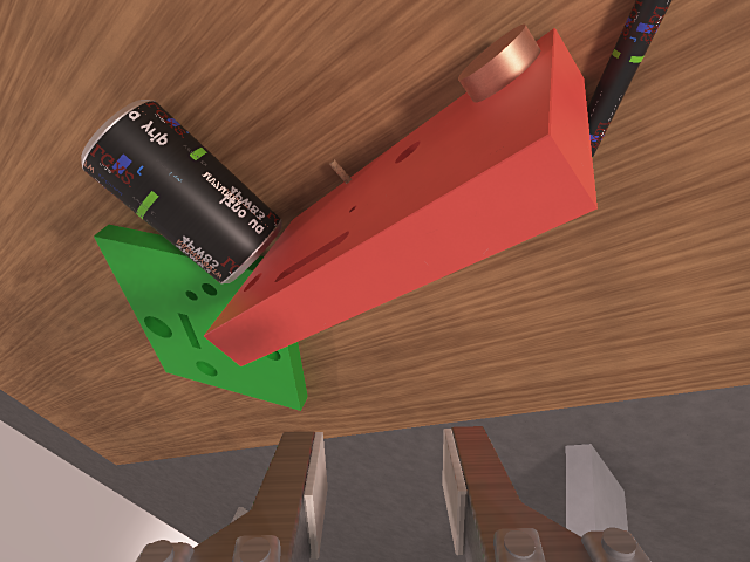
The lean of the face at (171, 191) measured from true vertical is 49 deg.
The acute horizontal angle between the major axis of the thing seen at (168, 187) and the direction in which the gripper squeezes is 46 deg.
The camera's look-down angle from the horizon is 45 deg.
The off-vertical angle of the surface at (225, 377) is 90 deg.
